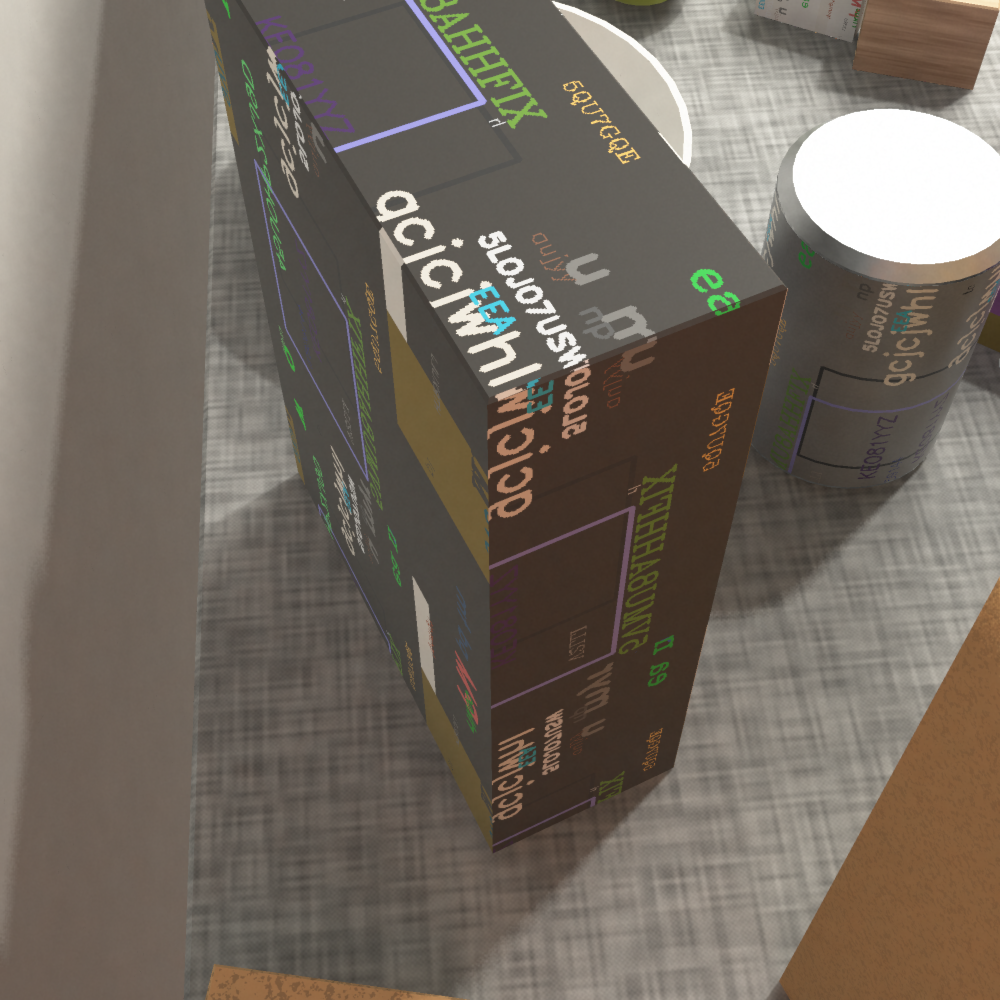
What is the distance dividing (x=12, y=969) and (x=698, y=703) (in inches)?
13.31

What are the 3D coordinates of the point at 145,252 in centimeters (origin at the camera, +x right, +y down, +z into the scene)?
(-25.6, -17.9, 104.0)

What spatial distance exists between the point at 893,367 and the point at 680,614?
0.442 feet

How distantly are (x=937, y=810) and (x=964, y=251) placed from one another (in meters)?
0.20

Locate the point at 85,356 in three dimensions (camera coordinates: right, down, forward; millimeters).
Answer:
(-238, -83, 827)

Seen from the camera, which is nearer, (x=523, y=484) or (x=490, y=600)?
(x=523, y=484)

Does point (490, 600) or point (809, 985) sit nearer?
point (490, 600)

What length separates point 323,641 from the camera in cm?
46.6

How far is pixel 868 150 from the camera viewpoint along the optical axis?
43.7 cm

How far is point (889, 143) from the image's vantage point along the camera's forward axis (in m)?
0.44

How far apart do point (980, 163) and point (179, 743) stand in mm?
756

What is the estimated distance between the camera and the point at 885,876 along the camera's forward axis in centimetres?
30.9

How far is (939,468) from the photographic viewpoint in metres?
0.51

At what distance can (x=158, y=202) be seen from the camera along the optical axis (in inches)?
43.74

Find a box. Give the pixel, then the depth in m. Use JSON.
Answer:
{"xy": [502, 372], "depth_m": 0.252}

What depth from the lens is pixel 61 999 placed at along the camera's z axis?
2.227 feet

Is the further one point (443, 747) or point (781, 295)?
point (443, 747)

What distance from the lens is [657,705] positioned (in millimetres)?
394
